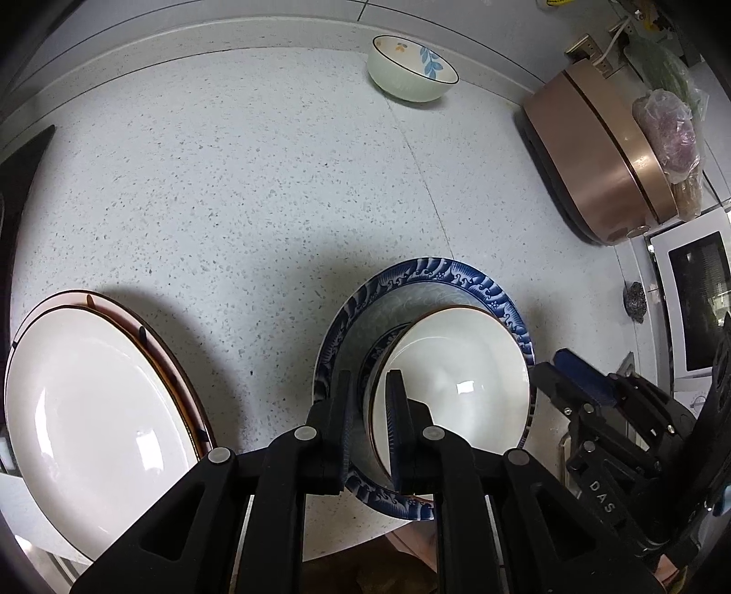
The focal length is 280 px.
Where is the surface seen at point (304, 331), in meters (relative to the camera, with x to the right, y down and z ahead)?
(-0.039, 0.015, 0.179)

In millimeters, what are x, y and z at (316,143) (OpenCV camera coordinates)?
(-42, -142, 213)

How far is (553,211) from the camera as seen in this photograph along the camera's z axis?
12.93 inches

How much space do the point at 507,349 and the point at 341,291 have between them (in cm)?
11.6

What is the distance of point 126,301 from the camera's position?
0.138 m

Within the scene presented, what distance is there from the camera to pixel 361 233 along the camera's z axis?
208mm

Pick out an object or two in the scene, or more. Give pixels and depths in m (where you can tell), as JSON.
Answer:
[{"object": "blue wave-patterned plate", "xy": [438, 274], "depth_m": 0.172}, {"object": "rose-gold appliance", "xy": [593, 174]}]

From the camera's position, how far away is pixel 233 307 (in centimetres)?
16.5

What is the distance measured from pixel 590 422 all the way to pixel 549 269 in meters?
0.229

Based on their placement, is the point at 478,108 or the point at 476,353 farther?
the point at 478,108

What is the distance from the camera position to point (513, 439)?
157 millimetres

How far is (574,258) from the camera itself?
32.6 cm

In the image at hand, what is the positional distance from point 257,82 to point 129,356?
0.278 metres

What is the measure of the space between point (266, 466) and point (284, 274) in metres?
0.138

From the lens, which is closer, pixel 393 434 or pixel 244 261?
pixel 393 434

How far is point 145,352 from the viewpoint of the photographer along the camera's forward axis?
10.3 cm

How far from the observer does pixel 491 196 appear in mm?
275
